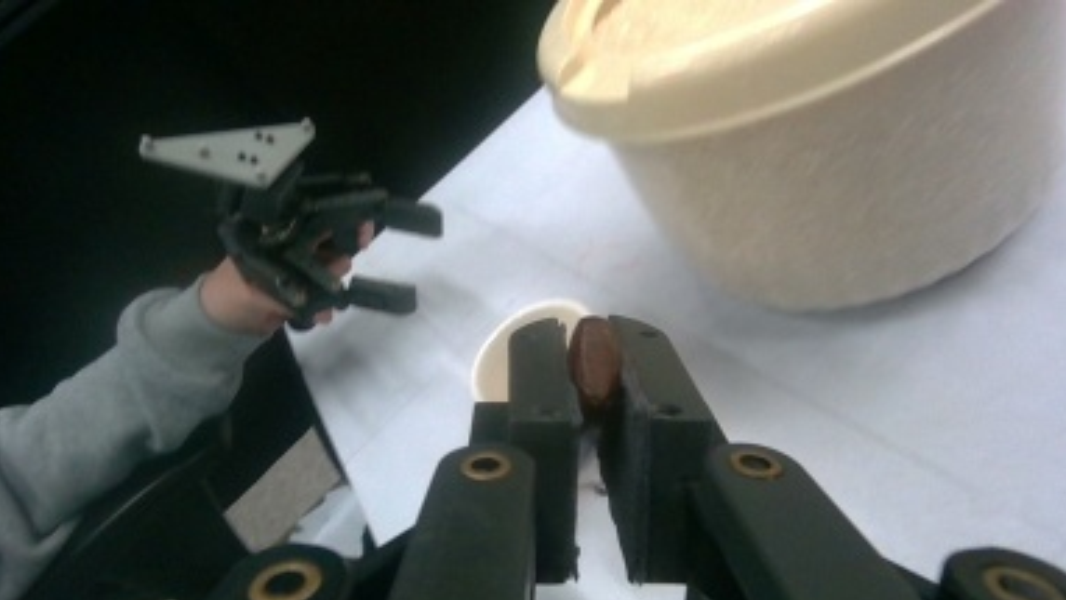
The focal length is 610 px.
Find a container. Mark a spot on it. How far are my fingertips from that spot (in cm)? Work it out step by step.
Where the fingertips would meet: at (577, 369), depth ≈ 11.2 cm
Container: at (832, 132), depth ≈ 19.3 cm
Ahead = object depth - fingertip depth = 19.3 - 11.2 = 8.1 cm
Right of the fingertips ≈ 8.8 cm
Down from the fingertips ≈ -7.1 cm
Total distance = √(ahead² + right² + down²) = √(8.1² + 8.8² + (-7.1)²) = 13.9 cm
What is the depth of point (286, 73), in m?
1.097
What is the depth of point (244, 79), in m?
1.068
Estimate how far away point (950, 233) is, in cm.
22.3
